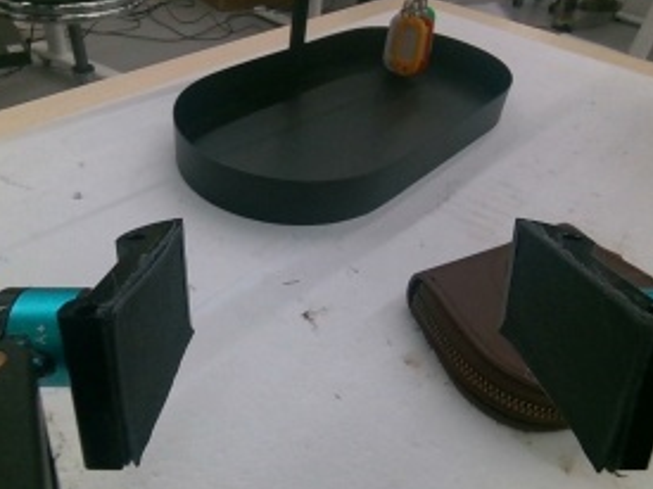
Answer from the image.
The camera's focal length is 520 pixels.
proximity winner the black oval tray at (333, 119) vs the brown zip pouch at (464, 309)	the brown zip pouch
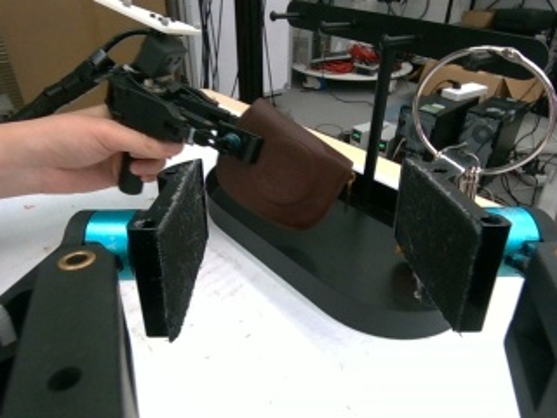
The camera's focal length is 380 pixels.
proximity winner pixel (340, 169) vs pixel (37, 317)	pixel (37, 317)
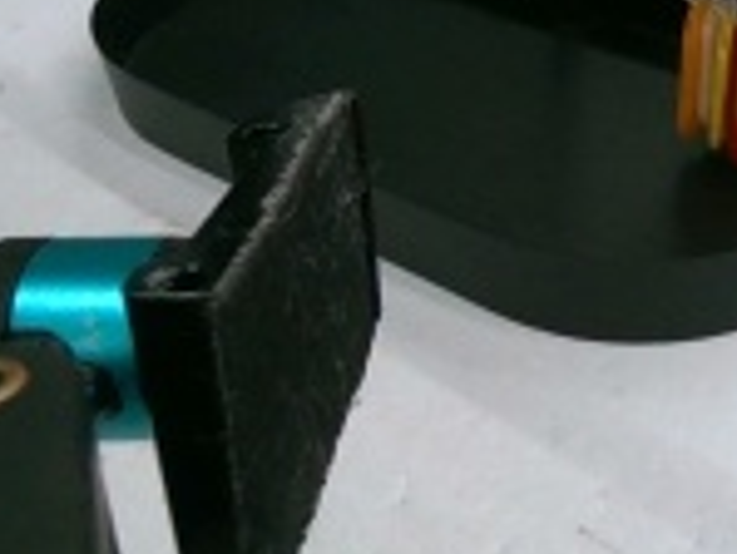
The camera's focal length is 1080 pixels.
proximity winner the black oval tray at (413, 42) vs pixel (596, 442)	pixel (596, 442)
